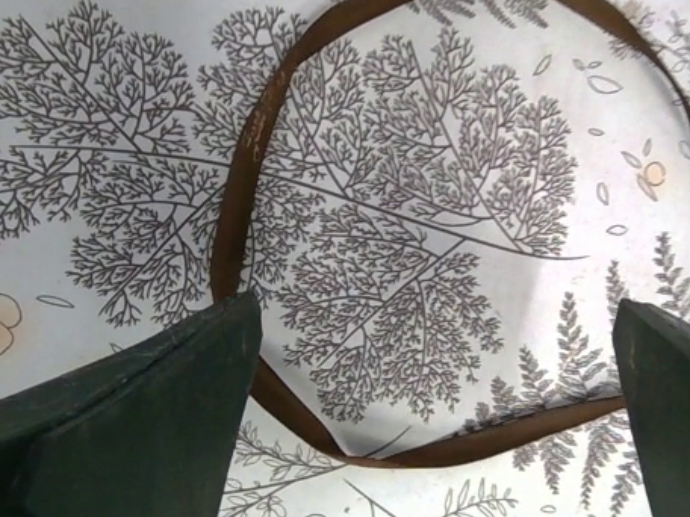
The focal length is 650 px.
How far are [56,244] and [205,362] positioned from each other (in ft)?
0.195

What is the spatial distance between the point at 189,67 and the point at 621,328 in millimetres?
118

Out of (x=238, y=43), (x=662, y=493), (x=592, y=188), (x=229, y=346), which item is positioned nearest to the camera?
(x=662, y=493)

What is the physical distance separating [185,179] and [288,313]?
4.2cm

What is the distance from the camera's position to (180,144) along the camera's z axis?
16.2cm

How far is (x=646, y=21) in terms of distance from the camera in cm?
18.0

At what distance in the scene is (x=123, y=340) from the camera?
0.166 metres

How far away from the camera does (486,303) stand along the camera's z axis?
181 millimetres

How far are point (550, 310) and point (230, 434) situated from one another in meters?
0.098

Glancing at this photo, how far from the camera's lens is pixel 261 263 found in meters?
0.169

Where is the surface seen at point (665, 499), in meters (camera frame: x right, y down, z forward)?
(0.058, 0.044, 0.111)

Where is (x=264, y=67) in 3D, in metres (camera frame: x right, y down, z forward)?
(-0.019, -0.047, 0.163)

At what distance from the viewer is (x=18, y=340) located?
16.1cm

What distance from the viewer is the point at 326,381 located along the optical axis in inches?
6.92

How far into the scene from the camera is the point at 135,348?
0.115 m

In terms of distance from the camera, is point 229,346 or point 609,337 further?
point 609,337

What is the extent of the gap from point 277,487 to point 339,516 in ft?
0.064

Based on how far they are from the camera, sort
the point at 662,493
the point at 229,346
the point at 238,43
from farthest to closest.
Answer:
the point at 238,43 → the point at 229,346 → the point at 662,493

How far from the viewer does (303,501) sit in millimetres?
179

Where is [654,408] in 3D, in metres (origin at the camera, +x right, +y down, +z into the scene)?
(0.058, 0.029, 0.116)

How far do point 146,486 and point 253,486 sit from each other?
79 mm

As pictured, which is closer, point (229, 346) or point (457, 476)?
point (229, 346)

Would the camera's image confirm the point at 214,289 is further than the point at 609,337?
No
